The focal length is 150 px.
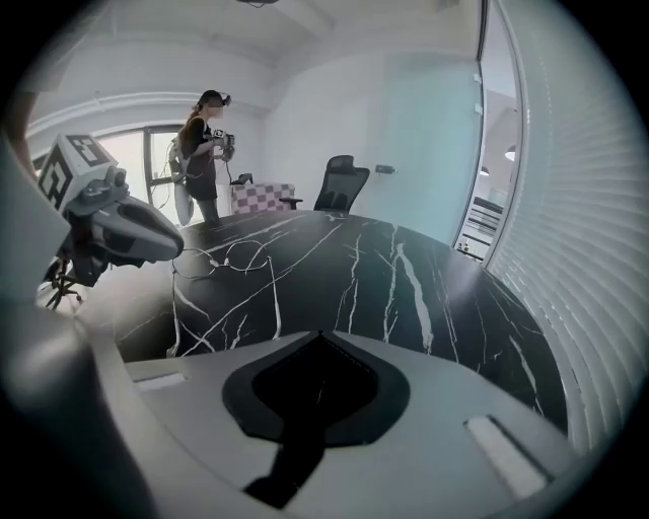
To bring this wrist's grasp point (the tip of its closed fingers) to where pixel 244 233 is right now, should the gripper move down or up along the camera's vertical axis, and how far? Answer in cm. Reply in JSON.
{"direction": "up", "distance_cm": 10.7}

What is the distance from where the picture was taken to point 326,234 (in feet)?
1.169

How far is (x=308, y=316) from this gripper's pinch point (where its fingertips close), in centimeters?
4.1

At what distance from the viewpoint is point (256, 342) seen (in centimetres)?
11.5

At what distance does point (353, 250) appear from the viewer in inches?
11.38

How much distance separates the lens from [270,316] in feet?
0.462

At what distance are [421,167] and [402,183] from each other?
0.233m

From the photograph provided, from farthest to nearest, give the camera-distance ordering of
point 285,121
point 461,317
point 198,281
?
point 285,121 → point 198,281 → point 461,317

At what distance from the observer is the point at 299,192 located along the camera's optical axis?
2077mm

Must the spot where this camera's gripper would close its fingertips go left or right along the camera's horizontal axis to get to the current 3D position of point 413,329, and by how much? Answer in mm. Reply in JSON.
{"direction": "right", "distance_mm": 98}

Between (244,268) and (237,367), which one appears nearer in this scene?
(237,367)

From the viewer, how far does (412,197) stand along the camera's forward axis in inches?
50.12

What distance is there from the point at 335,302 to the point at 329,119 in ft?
6.973

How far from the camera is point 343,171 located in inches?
51.19

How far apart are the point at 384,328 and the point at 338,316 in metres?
0.048

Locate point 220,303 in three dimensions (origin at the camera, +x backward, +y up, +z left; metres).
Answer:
(-0.146, -0.051, 0.113)

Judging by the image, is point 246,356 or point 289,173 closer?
point 246,356

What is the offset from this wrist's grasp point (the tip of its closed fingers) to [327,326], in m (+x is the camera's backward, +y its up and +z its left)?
(-0.030, -0.013, -0.010)

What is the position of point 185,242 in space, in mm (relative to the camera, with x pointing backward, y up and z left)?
(-267, 31, 302)

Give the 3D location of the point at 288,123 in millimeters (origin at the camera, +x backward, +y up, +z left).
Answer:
(-1803, 1973, 517)

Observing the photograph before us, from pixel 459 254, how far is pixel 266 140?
3.022 metres

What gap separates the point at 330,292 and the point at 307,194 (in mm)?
2049

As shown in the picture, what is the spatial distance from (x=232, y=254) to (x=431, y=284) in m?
0.327

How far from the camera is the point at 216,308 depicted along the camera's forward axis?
5.49 inches

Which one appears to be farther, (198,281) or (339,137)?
(339,137)

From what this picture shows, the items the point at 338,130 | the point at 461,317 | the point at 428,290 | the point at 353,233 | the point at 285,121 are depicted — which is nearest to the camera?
the point at 461,317

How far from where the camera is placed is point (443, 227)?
3.918ft
